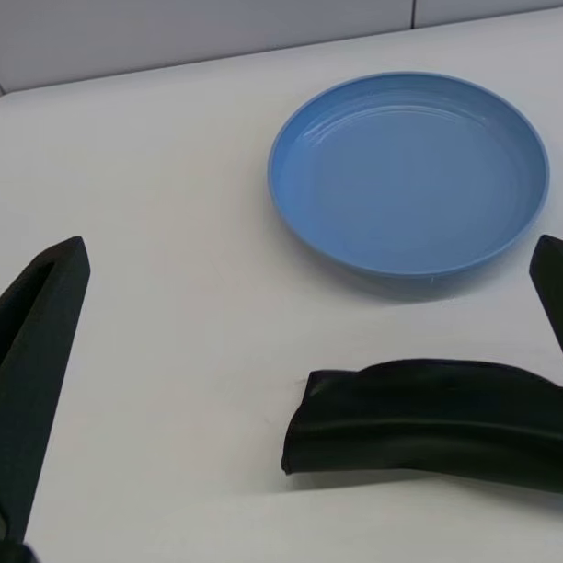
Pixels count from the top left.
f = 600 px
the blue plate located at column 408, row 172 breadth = 19.9 cm
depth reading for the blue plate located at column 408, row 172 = 45.5 cm
